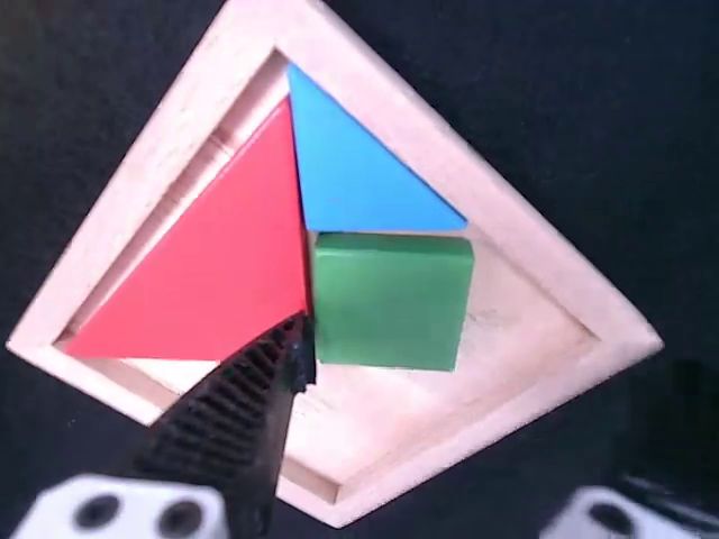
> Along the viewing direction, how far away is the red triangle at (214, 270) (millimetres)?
127 millimetres
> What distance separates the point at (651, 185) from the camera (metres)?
0.114 metres
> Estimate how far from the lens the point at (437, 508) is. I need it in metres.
0.183 metres
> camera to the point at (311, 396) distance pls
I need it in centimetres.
15.5 centimetres
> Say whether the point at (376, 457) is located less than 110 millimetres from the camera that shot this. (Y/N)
N
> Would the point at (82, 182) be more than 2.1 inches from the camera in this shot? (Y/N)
Y
